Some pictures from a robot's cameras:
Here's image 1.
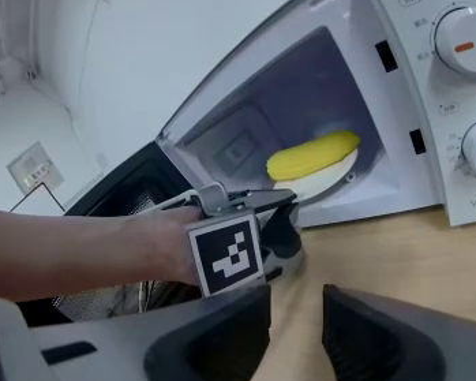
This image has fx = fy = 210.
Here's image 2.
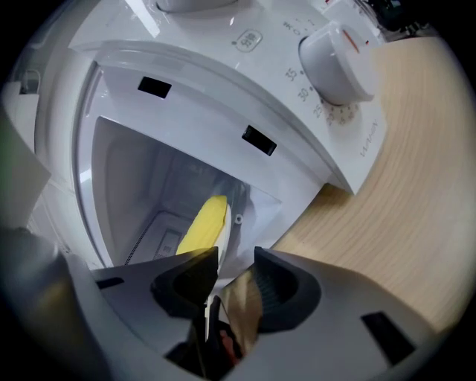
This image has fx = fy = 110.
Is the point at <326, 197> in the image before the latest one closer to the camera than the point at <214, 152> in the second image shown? No
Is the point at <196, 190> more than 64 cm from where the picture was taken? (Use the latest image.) No
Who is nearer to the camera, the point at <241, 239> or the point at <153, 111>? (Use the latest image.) The point at <153, 111>
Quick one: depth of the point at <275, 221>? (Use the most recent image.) Approx. 10.2 cm
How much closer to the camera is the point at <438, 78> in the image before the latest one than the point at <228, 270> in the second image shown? 6.6 cm
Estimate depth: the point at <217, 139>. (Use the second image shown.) Approx. 6.4 cm
